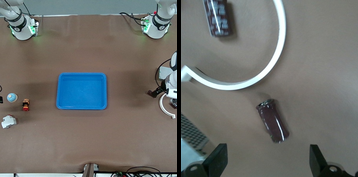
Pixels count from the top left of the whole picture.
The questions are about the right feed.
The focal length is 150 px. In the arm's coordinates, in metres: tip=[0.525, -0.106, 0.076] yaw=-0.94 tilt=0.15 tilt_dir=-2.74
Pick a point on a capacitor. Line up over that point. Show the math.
Capacitor: at (272, 120)
Where the gripper would land: (272, 126)
Error right in the picture ≈ 0.001 m
Error up in the picture ≈ 0.010 m
Picture right, in the arm's axes = (cos(yaw), sin(yaw)) = (cos(-0.94), sin(-0.94)) = (0.590, -0.808)
Picture up, in the arm's axes = (-sin(yaw), cos(yaw)) = (0.808, 0.590)
Move = error right × picture right + error up × picture up = 0.001 × (0.590, -0.808) + 0.010 × (0.808, 0.590) = (0.009, 0.005) m
Goal = tip + move = (0.525, -0.106) + (0.009, 0.005) = (0.534, -0.101) m
Length of the move = √(0.009² + 0.005²) = 0.010 m
Lined up before the move (within 0.02 m)? 0.010 < 0.02, so yes
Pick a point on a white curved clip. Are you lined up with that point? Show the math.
White curved clip: at (265, 71)
Where the gripper would land: (272, 126)
Error right in the picture ≈ -0.007 m
Error up in the picture ≈ 0.084 m
Picture right, in the arm's axes = (cos(yaw), sin(yaw)) = (cos(-0.94), sin(-0.94)) = (0.590, -0.808)
Picture up, in the arm's axes = (-sin(yaw), cos(yaw)) = (0.808, 0.590)
Move = error right × picture right + error up × picture up = -0.007 × (0.590, -0.808) + 0.084 × (0.808, 0.590) = (0.064, 0.055) m
Goal = tip + move = (0.525, -0.106) + (0.064, 0.055) = (0.589, -0.051) m
Length of the move = √(0.064² + 0.055²) = 0.084 m
Lined up (within 0.02 m)? 0.084 ≥ 0.02, so no
